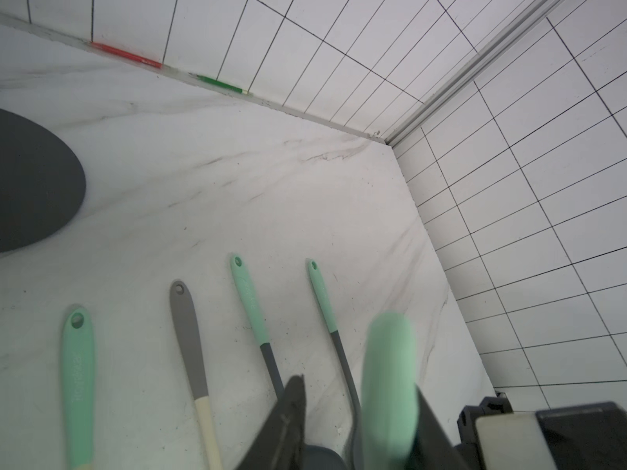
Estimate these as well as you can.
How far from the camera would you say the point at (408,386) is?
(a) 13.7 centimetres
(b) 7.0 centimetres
b

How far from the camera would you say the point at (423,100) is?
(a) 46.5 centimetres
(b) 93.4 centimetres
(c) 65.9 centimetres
c

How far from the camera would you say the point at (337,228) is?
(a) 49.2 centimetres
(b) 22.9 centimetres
a

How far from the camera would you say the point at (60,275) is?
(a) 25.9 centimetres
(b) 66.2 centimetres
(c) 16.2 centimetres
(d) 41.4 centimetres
a

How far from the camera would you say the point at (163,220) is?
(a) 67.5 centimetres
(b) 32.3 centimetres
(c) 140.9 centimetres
b

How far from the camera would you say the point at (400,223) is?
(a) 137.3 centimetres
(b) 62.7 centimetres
b

